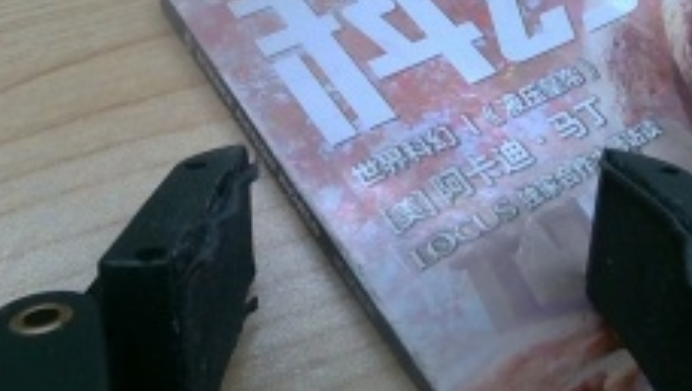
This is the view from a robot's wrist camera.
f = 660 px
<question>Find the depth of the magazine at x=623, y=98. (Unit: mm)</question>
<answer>Its depth is about 133 millimeters.</answer>
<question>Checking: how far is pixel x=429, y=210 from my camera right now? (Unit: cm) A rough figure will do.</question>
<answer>Approximately 12 centimeters.</answer>
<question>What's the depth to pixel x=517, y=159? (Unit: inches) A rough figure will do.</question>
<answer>Maybe 4 inches.</answer>
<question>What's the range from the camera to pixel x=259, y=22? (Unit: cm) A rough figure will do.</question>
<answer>13 centimeters.</answer>
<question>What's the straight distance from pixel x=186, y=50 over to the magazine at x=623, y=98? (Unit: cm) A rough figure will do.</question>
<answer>approx 9 centimeters</answer>
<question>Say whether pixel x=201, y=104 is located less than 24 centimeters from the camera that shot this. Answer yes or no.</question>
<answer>yes</answer>
